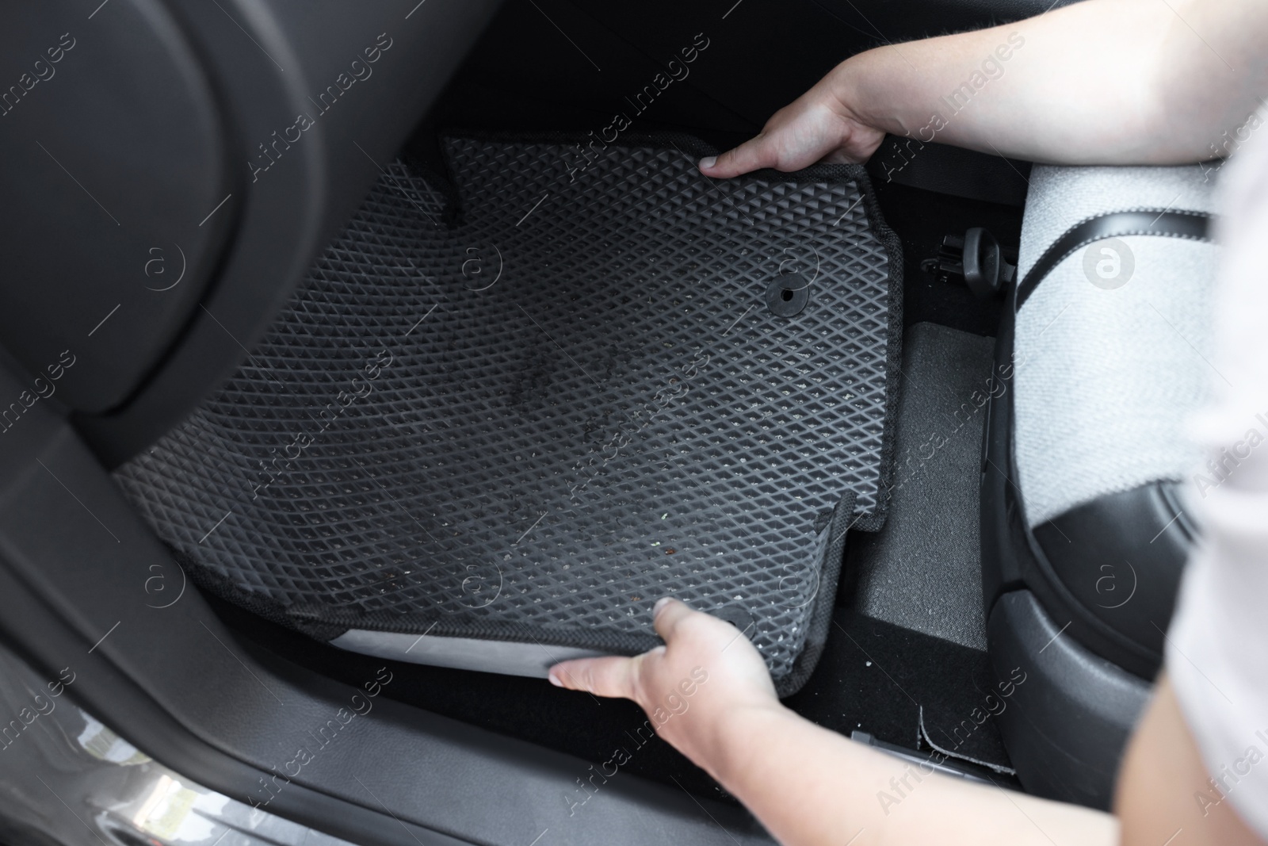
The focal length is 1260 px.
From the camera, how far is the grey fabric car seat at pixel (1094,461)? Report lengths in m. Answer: The grey fabric car seat at pixel (1094,461) appears at a camera distance of 0.814 metres.
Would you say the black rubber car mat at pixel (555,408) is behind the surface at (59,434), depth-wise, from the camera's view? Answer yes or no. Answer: yes
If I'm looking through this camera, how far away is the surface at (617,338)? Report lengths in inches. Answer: In camera coordinates, the surface at (617,338) has a depth of 43.9 inches.
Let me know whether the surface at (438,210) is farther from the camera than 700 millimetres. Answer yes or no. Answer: yes
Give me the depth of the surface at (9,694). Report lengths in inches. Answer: The depth of the surface at (9,694) is 27.6 inches.
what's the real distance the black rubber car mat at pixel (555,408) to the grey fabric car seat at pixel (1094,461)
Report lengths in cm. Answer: As the crow flies, the black rubber car mat at pixel (555,408) to the grey fabric car seat at pixel (1094,461) is 45.8 centimetres.
